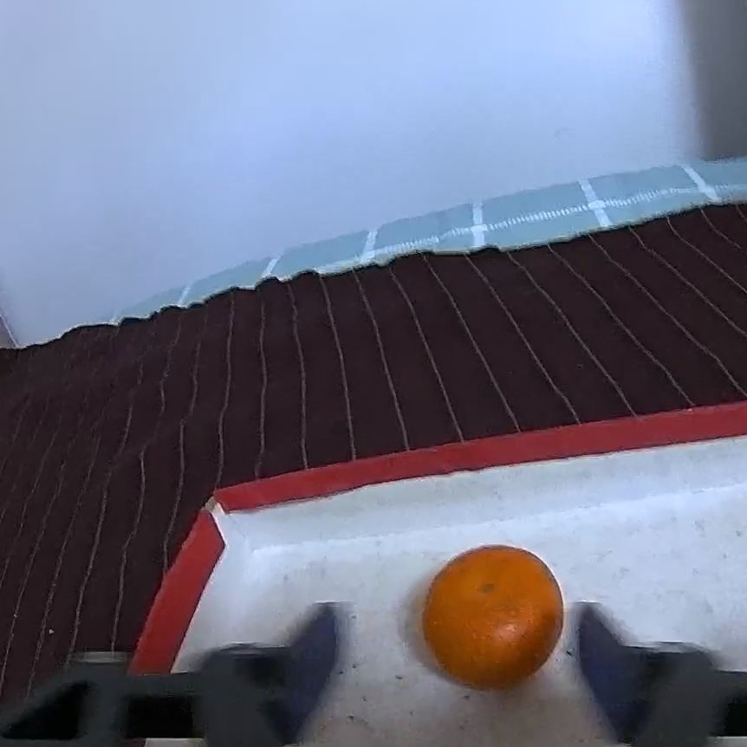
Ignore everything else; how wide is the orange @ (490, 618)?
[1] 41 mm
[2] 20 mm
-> 1
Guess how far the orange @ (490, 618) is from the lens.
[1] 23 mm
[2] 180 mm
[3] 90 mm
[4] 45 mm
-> 2
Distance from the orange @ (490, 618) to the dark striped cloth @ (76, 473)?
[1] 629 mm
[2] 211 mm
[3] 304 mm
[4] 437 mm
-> 3
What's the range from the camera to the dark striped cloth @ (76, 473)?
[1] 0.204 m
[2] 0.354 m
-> 2
